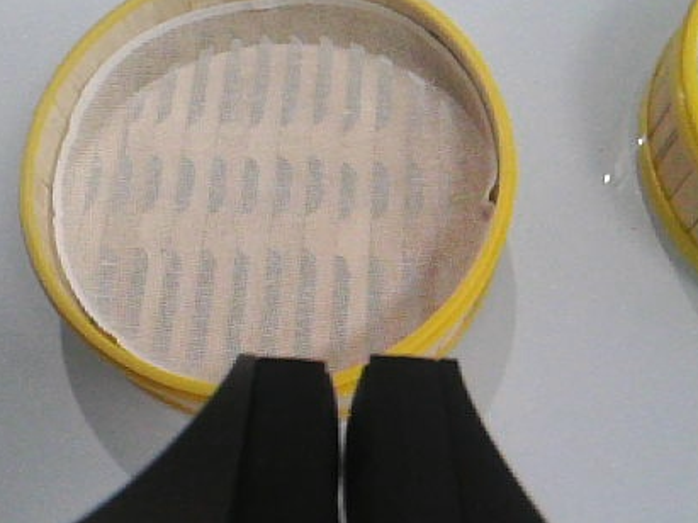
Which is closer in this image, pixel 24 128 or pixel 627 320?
pixel 627 320

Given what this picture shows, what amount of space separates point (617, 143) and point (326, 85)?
0.155 m

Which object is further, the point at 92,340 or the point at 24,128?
the point at 24,128

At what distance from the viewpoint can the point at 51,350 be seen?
406mm

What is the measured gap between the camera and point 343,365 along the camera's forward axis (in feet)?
1.224

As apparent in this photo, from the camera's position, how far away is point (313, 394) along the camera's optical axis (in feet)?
0.345

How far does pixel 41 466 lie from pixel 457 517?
346 millimetres

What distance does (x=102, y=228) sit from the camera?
1.314ft

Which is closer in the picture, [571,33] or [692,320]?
[692,320]

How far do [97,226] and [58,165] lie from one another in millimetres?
35

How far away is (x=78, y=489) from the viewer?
382 mm

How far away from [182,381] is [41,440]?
100mm

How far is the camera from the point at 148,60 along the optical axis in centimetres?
42.8

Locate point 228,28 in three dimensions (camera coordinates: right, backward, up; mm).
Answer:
(-64, -437, 124)

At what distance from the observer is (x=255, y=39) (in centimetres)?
43.8

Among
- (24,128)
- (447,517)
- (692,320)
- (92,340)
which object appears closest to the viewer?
(447,517)

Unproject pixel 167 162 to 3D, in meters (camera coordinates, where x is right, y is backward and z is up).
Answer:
(-0.091, -0.416, 0.050)

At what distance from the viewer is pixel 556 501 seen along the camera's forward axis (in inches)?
14.74

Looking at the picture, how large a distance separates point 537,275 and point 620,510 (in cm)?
11.3

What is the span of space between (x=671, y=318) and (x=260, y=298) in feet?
0.644

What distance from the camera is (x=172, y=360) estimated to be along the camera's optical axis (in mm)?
369

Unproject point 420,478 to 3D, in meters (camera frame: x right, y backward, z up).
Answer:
(0.007, -0.088, -0.023)

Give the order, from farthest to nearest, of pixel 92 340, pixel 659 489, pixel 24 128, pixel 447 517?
1. pixel 24 128
2. pixel 659 489
3. pixel 92 340
4. pixel 447 517
